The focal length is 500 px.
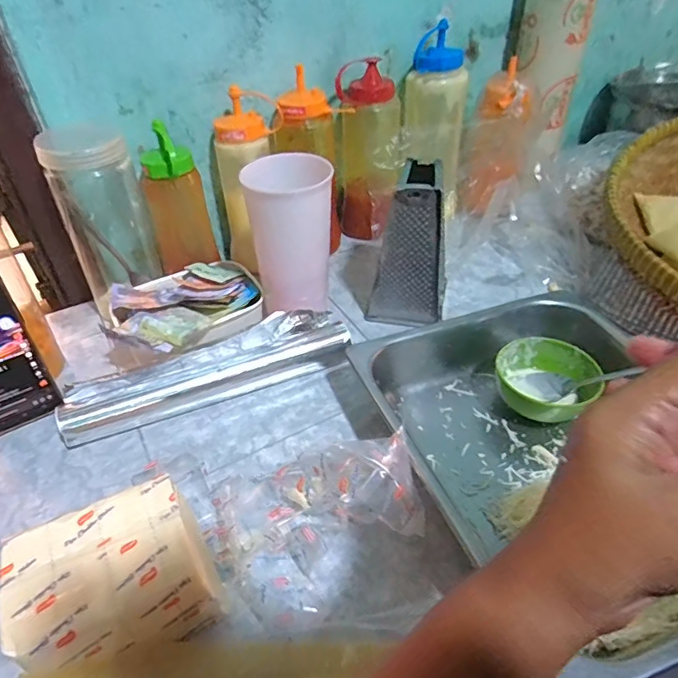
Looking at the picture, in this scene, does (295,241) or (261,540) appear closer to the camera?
(261,540)

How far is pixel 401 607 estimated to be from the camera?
358 millimetres

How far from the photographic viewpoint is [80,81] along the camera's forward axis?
1.733 feet

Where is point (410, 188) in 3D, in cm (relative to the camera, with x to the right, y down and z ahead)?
(6.9, -14.8, 51.3)

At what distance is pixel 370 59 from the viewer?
0.644 meters

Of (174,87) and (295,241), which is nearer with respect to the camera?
(295,241)

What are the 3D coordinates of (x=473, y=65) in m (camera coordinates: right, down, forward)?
(0.191, -0.393, 0.763)

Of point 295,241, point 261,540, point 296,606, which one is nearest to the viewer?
point 296,606

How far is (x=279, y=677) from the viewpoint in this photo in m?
0.321

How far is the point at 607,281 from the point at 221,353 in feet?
1.585

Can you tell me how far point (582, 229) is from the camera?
0.709m

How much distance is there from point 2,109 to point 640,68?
99.1 centimetres

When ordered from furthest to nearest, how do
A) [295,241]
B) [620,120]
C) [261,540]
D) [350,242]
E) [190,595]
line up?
[620,120] > [350,242] > [295,241] > [261,540] > [190,595]

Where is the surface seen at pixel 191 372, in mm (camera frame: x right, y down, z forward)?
(-153, 36, 502)

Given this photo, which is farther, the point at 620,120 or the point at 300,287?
the point at 620,120

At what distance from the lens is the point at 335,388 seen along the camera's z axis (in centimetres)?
53.1

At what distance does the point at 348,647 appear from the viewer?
33.0cm

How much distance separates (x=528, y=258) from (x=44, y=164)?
1.892 feet

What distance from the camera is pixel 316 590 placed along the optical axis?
37.2 centimetres

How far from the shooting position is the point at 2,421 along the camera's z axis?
1.567 feet

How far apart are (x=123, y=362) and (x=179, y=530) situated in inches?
11.53

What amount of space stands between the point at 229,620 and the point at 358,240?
1.766 feet

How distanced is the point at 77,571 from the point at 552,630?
0.280 meters
